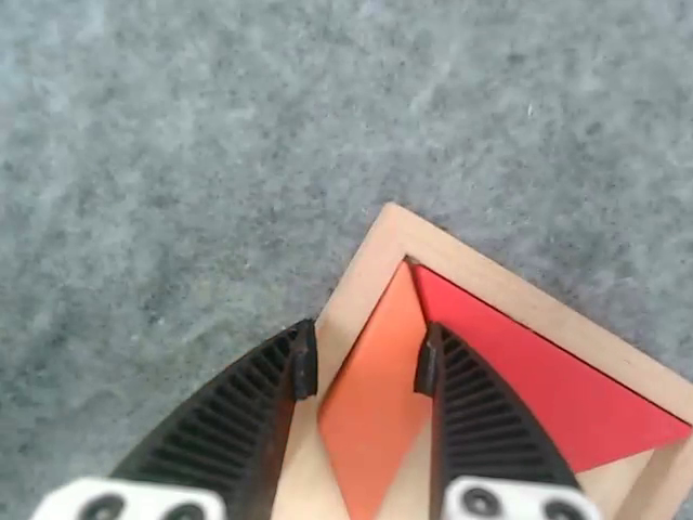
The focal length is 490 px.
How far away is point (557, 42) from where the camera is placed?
5.32 inches

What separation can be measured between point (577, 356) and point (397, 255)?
58 mm

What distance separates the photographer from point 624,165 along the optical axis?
0.461ft

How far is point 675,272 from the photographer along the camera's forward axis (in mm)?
146

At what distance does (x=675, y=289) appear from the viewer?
0.147 metres

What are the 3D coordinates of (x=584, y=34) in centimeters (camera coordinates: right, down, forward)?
(6.7, -6.1, 13.6)

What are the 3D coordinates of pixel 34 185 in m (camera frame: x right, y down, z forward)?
(-0.081, -0.018, 0.130)

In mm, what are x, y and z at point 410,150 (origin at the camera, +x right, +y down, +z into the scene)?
(19, -28, 133)

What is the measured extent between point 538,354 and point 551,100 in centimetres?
7.0

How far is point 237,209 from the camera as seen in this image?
0.131 metres

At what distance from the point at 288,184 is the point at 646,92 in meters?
0.104

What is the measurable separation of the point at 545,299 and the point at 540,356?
0.61 inches

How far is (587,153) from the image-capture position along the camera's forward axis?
5.45 inches

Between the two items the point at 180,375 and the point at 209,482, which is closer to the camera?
the point at 209,482

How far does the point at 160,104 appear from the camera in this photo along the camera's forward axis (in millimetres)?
131

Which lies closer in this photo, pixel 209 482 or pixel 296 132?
pixel 209 482

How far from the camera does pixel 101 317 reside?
13.3cm

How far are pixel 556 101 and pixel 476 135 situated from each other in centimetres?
2.4

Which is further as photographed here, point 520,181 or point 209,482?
point 520,181

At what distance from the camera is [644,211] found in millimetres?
143

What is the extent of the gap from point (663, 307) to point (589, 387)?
1.44 inches
